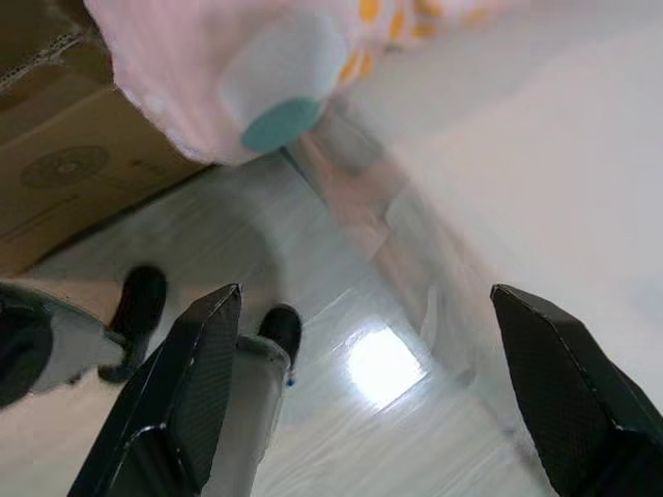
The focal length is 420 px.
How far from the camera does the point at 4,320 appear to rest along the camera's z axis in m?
0.348

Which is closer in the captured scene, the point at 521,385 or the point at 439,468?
the point at 521,385

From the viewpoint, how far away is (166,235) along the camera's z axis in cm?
67.0

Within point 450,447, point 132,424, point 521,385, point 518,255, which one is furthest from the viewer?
point 450,447

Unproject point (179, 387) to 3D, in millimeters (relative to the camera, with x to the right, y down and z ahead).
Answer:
(-26, 25, 72)

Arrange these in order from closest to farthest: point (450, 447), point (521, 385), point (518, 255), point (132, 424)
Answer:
point (132, 424)
point (521, 385)
point (518, 255)
point (450, 447)

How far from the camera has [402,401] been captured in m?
0.641

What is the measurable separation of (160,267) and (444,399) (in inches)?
19.22

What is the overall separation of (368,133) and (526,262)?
0.379 ft

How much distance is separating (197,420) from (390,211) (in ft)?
0.728

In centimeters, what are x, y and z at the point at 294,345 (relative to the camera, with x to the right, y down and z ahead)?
(-5.8, 15.5, 63.9)

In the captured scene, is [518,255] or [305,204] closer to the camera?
[518,255]

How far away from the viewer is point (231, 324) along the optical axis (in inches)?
3.91

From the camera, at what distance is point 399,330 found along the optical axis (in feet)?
2.109

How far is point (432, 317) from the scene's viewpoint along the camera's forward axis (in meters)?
0.307

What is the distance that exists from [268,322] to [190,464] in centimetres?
58.4

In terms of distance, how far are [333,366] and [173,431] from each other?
602 mm

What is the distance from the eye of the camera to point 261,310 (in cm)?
65.9

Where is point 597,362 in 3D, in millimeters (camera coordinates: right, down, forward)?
(49, 22, 77)

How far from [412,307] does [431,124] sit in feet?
0.477

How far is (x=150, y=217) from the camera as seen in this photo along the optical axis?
2.197ft

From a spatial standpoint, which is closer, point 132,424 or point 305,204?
point 132,424

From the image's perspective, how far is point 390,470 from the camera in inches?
25.43
